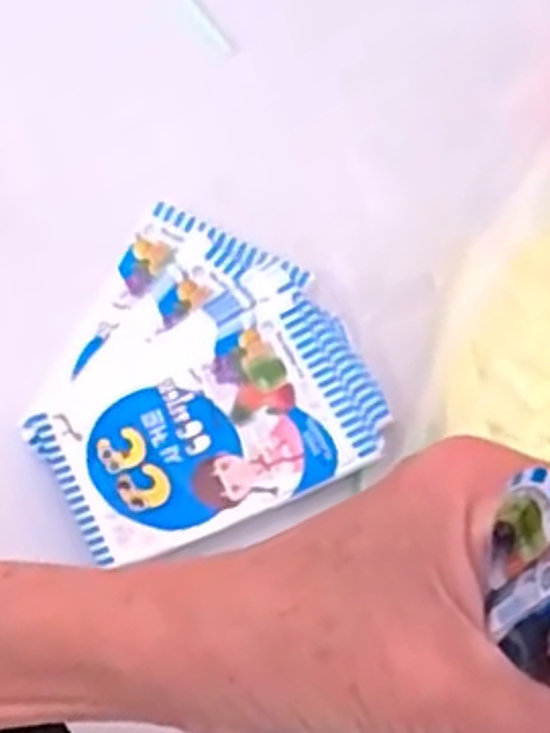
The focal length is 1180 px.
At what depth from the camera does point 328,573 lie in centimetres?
25.9

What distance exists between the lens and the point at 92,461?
411 millimetres

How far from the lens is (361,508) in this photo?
268mm

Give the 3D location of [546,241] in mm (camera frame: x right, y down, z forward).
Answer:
(90, -41, 413)

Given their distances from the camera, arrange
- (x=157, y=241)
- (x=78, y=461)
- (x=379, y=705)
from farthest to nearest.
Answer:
(x=157, y=241), (x=78, y=461), (x=379, y=705)

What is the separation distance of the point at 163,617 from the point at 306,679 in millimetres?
35

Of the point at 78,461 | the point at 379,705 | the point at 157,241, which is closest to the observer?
the point at 379,705

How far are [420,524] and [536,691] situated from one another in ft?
0.145

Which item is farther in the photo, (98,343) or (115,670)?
(98,343)

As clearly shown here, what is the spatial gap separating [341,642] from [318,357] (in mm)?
192

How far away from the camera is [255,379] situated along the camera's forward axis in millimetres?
430

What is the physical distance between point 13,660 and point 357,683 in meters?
0.083

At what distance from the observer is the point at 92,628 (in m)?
0.264

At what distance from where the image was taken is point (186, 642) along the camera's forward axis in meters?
0.255

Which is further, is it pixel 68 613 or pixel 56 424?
pixel 56 424

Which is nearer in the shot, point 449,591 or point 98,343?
point 449,591

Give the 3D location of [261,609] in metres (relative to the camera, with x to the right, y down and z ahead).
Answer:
(-0.003, 0.053, 0.254)

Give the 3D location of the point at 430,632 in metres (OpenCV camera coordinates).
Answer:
(0.033, 0.057, 0.252)

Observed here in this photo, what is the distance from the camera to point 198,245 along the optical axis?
1.487 feet

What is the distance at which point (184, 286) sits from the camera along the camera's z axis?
1.468 feet

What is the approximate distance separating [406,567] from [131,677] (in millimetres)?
67

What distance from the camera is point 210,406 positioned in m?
0.427
